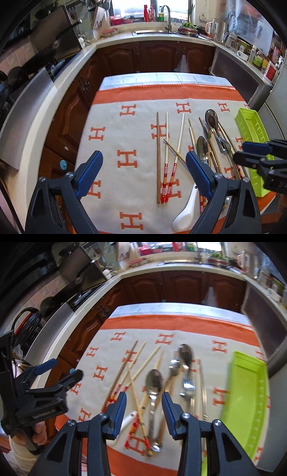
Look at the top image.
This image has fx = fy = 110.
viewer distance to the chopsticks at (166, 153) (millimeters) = 246
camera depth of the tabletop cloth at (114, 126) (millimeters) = 303
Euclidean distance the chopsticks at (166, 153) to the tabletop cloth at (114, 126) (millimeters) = 157
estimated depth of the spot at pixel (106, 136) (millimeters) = 284
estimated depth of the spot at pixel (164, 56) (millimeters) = 832
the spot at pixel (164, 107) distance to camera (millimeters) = 336
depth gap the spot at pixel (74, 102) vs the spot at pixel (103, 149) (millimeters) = 176
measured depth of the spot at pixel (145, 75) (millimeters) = 461
